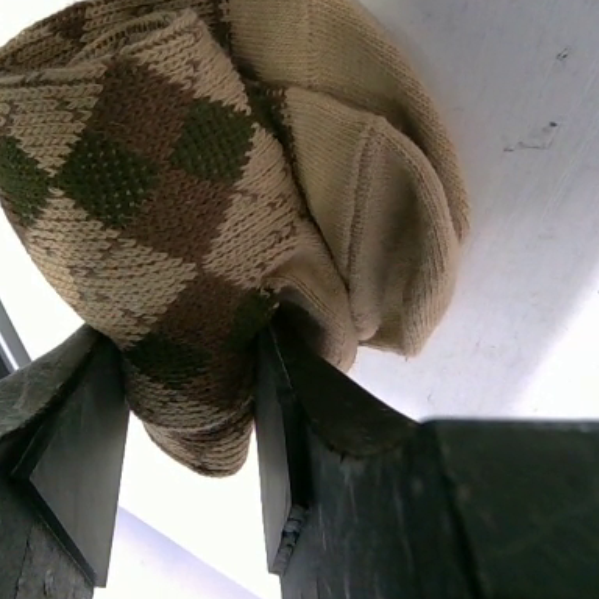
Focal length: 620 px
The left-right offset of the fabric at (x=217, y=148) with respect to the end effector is 5 millimeters to the right.
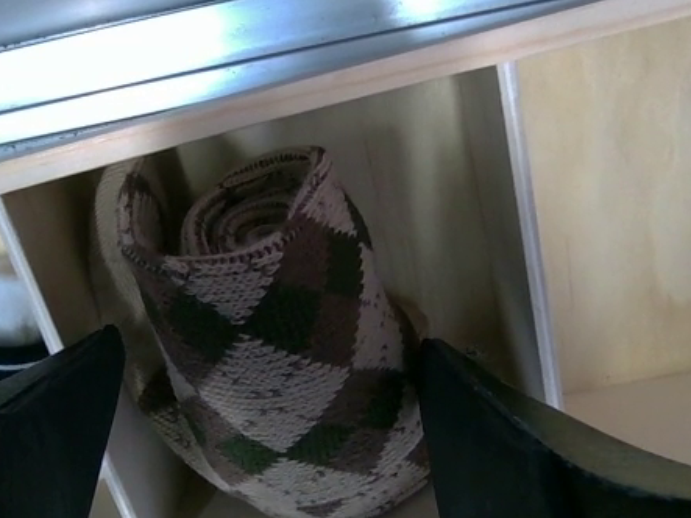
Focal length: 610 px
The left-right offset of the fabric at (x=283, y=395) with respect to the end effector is 4 millimeters to the right.
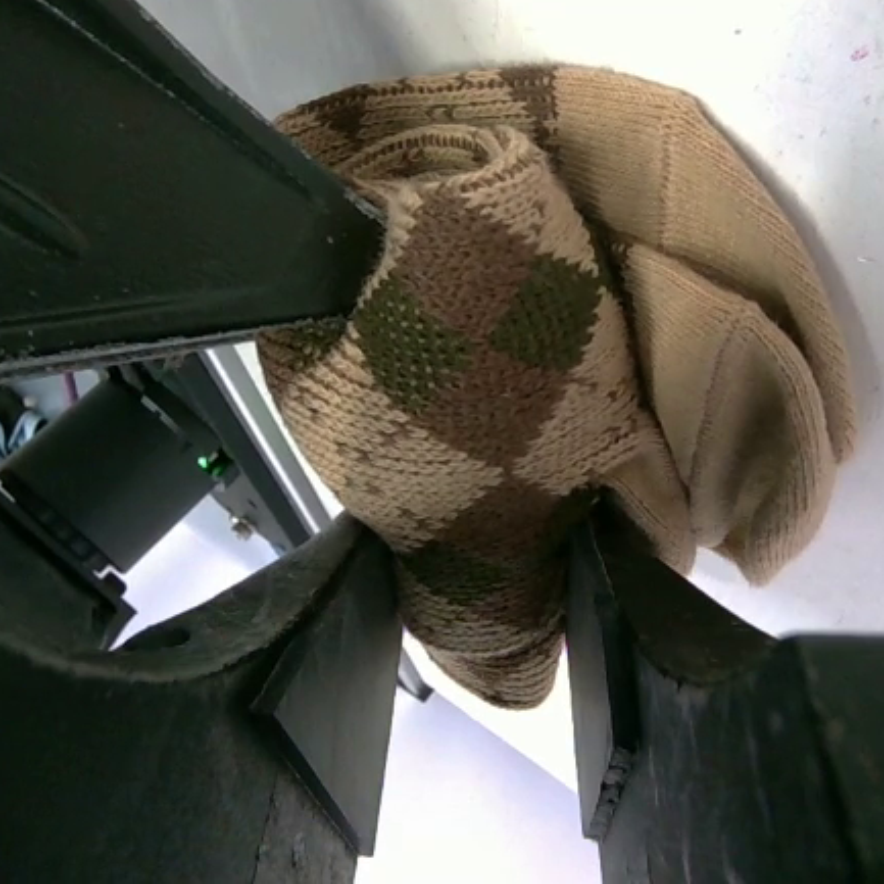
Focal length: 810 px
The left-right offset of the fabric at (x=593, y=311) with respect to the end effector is 15 millimeters to the right.
